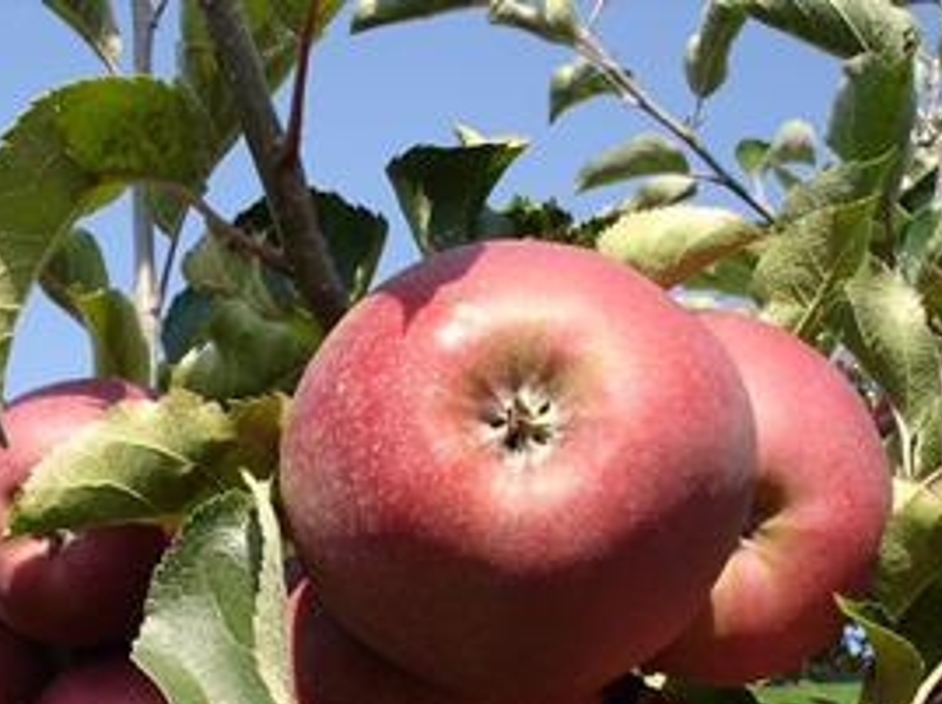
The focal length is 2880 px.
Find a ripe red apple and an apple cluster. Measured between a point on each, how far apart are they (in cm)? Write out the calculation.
Ripe red apple: pixel (516, 467), depth: about 50.3 cm
Apple cluster: pixel (12, 667), depth: about 61.4 cm
Gap across the image: about 10.4 cm
Depth gap = 61.4 - 50.3 = 11.1 cm
Distance = sqrt(gap across the image^2 + depth gap^2) = sqrt(10.4^2 + 11.1^2) = 15.2 cm
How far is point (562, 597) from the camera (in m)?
0.499
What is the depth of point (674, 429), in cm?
50.6
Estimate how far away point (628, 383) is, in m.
0.508
